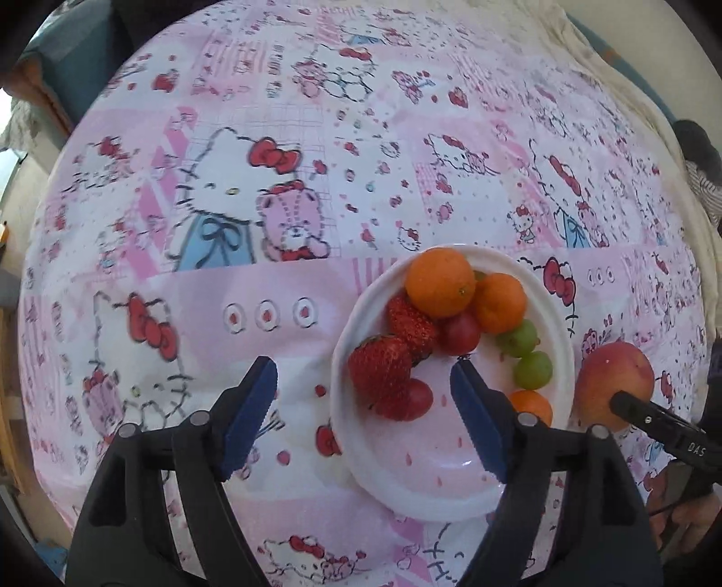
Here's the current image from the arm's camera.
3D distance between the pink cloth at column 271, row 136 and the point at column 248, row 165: 1.4 inches
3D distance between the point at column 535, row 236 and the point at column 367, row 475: 9.0 inches
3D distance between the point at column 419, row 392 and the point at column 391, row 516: 3.6 inches
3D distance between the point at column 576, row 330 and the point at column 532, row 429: 8.3 inches
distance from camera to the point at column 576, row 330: 8.2 inches
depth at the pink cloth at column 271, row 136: 7.7 inches
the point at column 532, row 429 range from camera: 2.5 inches
